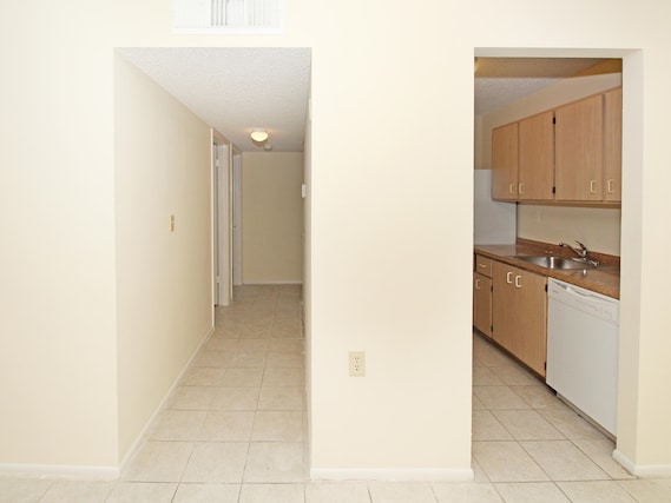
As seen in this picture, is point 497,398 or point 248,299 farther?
point 248,299

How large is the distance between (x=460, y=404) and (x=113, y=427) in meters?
1.71

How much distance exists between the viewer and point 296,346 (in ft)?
16.4

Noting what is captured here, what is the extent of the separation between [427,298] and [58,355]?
182 centimetres

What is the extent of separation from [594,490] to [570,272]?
1491 mm

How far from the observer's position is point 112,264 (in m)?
2.53

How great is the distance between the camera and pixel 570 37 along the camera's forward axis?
2488 mm

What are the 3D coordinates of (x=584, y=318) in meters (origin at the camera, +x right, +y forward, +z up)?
(1.51, 3.18, -0.41)

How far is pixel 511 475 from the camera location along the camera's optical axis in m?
2.64

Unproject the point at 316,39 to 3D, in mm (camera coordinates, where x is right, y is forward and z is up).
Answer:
(-88, 2454, 993)

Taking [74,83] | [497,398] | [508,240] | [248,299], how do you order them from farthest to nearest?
[248,299]
[508,240]
[497,398]
[74,83]

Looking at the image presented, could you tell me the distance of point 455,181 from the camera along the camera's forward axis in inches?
99.5

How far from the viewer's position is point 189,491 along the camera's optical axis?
2496 mm

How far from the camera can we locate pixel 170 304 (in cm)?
365

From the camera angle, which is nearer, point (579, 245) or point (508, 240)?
point (579, 245)

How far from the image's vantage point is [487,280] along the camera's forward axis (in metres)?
4.79

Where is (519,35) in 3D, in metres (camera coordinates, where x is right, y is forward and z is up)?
(0.87, 2.47, 1.02)

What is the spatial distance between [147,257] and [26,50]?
1.20 m

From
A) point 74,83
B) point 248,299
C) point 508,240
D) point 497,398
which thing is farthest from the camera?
point 248,299

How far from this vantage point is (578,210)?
4.34 metres

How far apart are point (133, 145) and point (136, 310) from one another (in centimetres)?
89

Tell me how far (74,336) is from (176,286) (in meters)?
1.27

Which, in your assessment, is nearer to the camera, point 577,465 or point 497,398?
point 577,465
